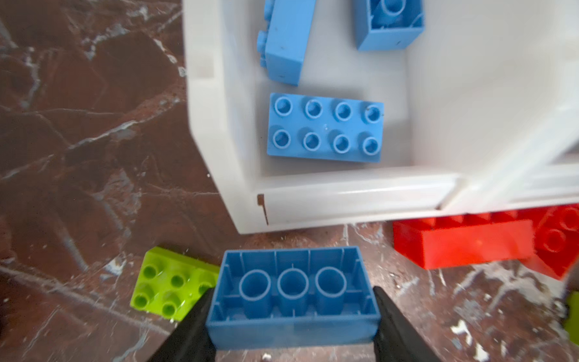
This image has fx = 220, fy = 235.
So how far away from us is pixel (66,343) in this picture? [centimeters] Reply in plain English.
From where the picture was taken, pixel (66,343) is about 14.0 centimetres away.
Could you estimate how far pixel (229,339) is from the camera? [centimeters] Reply in plain English.
The camera is separated from pixel (229,339) by 8.4 centimetres.
Checking: how far is pixel (229,339) from pixel (251,243)? [centimeters] Reply in plain English.
The segment joining pixel (229,339) and pixel (251,243) has a length of 6.1 centimetres.
From where this photo was taken, how far away is pixel (251,243)? [centimeters] Reply in plain English.
The image puts pixel (251,243) at a depth of 14.2 centimetres.
Which one is closer up, pixel (56,129) or pixel (433,82)? Reply in plain English.
Between pixel (56,129) and pixel (433,82), the one more in the foreground is pixel (433,82).
Can you tell how far pixel (105,122) is from the camera? [centimeters] Reply in plain English.
The depth at pixel (105,122) is 13.6 centimetres.
